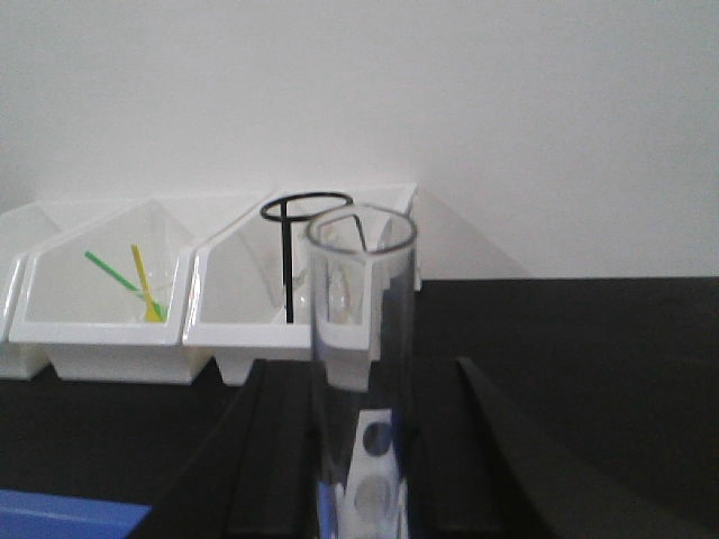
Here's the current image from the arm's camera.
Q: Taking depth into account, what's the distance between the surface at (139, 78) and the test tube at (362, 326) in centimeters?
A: The distance is about 59.1 centimetres.
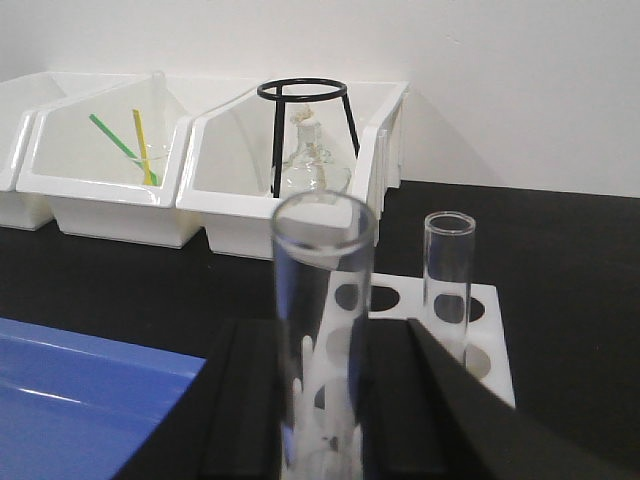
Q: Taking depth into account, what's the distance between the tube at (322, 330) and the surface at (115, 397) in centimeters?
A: The distance is about 22.5 centimetres.
